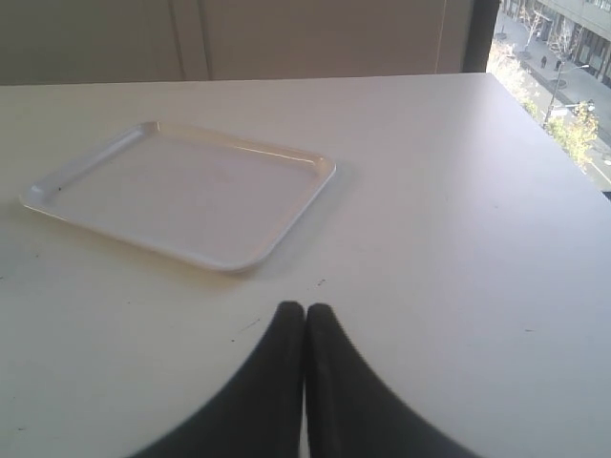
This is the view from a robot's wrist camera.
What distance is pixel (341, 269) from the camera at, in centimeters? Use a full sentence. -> The camera sees pixel (341, 269) at a depth of 37.6 centimeters.
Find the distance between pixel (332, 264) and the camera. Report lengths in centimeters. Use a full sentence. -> The estimated depth of pixel (332, 264) from the camera is 38.1 centimeters.
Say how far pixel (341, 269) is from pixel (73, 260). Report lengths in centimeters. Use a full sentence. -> Taking depth into account, pixel (341, 269) and pixel (73, 260) are 22.7 centimeters apart.
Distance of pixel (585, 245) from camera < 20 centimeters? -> No.
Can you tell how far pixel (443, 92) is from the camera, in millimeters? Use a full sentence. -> The depth of pixel (443, 92) is 656 millimeters.
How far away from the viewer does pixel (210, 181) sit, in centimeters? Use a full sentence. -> Pixel (210, 181) lies at roughly 49.5 centimeters from the camera.
